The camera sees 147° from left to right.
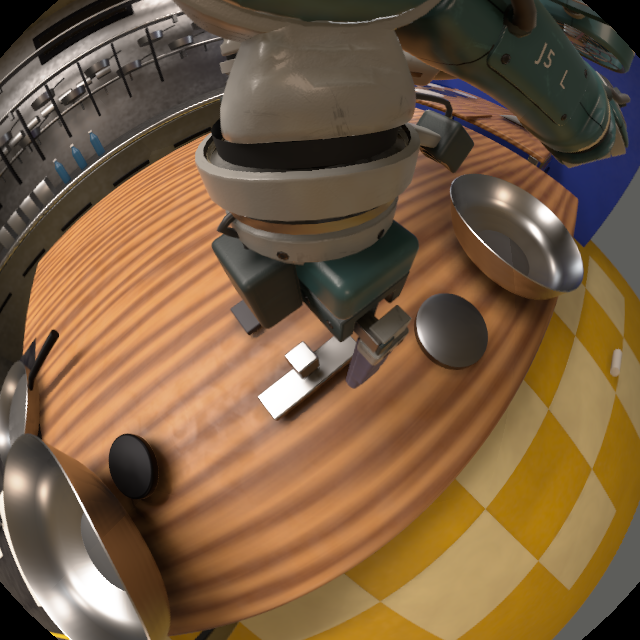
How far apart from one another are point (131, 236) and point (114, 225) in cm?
15.6

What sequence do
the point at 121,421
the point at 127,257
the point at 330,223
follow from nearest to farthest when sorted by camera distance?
the point at 330,223
the point at 121,421
the point at 127,257

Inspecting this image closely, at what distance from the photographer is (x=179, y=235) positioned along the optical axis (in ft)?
1.456

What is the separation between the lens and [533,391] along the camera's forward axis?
103.6cm

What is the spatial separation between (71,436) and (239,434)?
0.361 meters

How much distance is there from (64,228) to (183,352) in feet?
7.328

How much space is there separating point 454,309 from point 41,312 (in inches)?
39.75

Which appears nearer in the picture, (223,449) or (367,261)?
(367,261)

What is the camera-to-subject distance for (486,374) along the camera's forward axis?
27.7 centimetres

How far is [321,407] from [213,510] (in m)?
0.191

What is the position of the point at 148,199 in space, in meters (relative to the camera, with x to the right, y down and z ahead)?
(-0.505, -0.355, 0.552)

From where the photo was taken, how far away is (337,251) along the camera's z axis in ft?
0.235

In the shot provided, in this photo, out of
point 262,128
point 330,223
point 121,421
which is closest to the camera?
point 262,128

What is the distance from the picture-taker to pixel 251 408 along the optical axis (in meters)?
0.280

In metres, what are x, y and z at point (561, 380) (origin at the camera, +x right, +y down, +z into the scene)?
(1.554, 0.389, 1.030)

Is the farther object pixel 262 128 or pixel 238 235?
pixel 238 235

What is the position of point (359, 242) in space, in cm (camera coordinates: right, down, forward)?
(1.2, -2.3, 7.2)

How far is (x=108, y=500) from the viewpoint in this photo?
0.154 metres

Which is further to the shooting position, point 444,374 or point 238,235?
point 444,374

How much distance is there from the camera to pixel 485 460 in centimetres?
91.5

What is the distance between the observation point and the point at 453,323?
29.5 centimetres

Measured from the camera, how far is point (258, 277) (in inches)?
3.15

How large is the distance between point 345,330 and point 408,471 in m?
0.235
